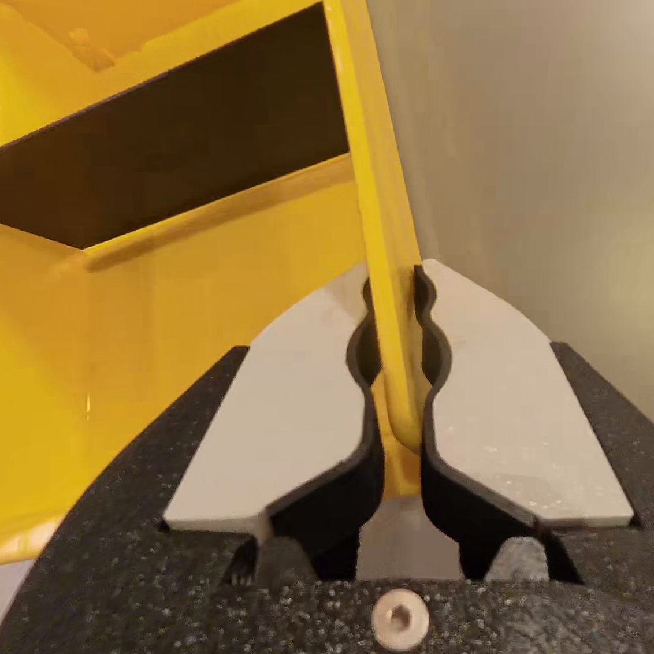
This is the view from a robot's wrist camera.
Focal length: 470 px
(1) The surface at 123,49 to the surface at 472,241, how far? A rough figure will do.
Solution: 25 cm
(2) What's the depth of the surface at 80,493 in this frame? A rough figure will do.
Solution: 7 cm
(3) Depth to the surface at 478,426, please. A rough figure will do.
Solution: 8 cm
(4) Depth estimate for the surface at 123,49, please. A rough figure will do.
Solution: 30 cm
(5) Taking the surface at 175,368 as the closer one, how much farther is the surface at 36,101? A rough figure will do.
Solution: 4 cm
